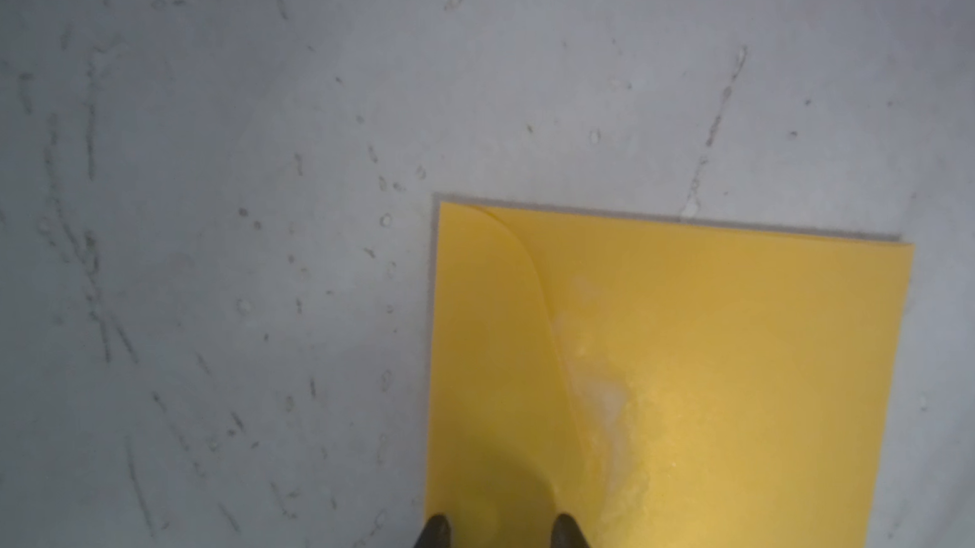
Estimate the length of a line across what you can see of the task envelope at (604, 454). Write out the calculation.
Actual size ≈ 11.1 cm
Opposite edges: (428, 439), (875, 478)
Apparent size = √((875 − 428)² + (478 − 439)²) = 449 px
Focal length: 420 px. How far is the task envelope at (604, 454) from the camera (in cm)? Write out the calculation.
Distance = focal length × actual size / apparent size = 420 × 11.1 / 449 = 10.4 cm
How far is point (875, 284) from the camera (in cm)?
10.0
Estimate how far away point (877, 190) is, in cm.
9.9
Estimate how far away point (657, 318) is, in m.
0.10
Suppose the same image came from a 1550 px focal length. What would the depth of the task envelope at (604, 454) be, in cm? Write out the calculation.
Distance = focal length × actual size / apparent size = 1550 × 11.1 / 449 = 38.3 cm
